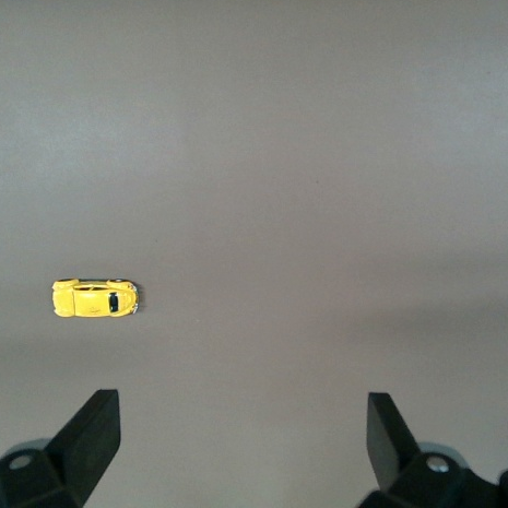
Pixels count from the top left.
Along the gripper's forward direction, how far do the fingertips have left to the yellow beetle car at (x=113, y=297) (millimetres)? 354 millimetres
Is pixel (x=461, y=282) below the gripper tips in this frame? no
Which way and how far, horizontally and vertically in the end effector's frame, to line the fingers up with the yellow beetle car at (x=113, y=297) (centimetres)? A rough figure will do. 18 centimetres to the left, 4 centimetres down
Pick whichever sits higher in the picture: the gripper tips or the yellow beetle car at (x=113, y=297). the yellow beetle car at (x=113, y=297)
